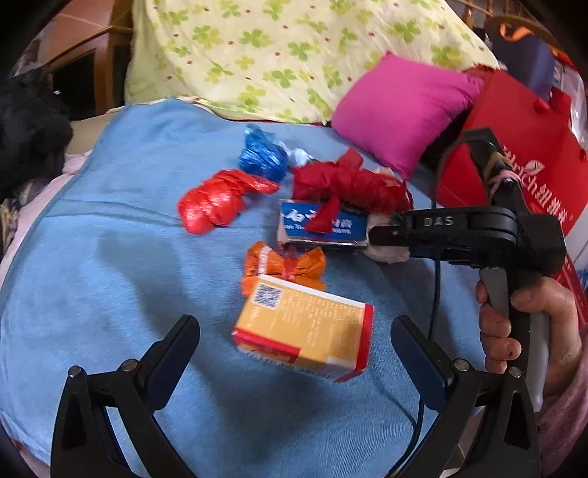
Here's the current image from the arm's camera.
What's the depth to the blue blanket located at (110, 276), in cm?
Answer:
Depth: 16.8 cm.
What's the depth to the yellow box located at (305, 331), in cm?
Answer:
Depth: 12.9 cm.
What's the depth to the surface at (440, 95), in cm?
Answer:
Depth: 33.1 cm.
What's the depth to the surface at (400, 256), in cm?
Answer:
Depth: 21.7 cm.
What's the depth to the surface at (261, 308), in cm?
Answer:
Depth: 13.5 cm.
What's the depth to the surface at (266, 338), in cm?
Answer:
Depth: 12.3 cm.
